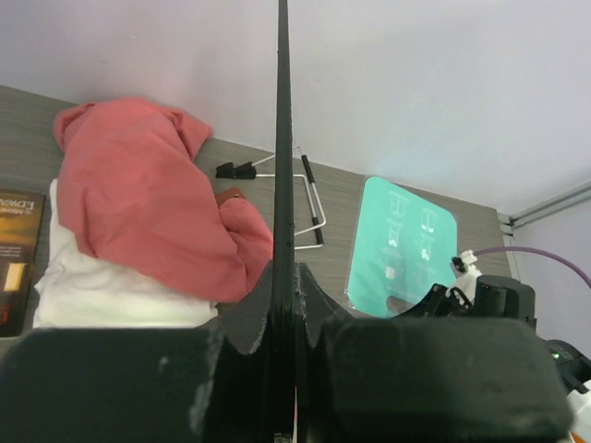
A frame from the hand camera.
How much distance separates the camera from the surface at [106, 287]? 47.0 cm.
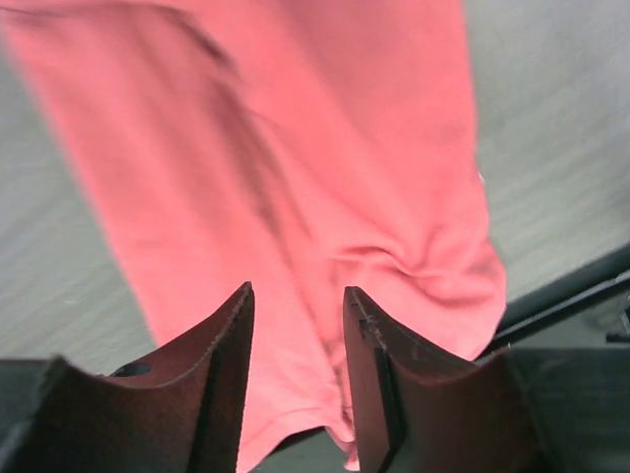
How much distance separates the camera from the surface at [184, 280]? 27.3 cm.
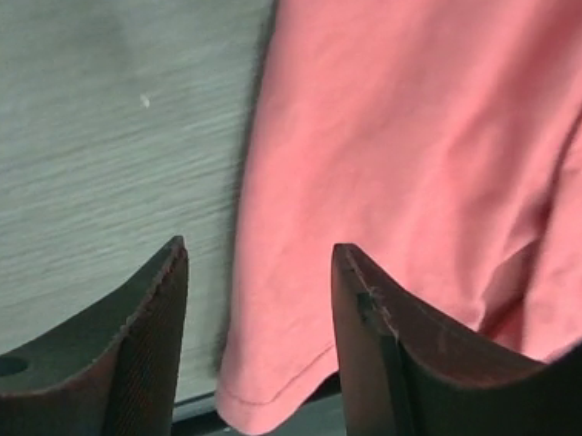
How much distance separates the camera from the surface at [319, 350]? 27.9 cm.
